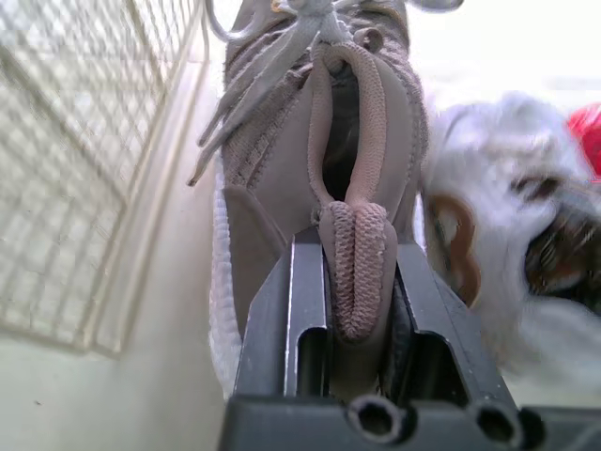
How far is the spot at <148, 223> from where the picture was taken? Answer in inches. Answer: It's roughly 7.8 inches from the lens.
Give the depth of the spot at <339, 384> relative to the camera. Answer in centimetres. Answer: The depth is 7.1 centimetres.
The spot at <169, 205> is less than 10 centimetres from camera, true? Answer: No.
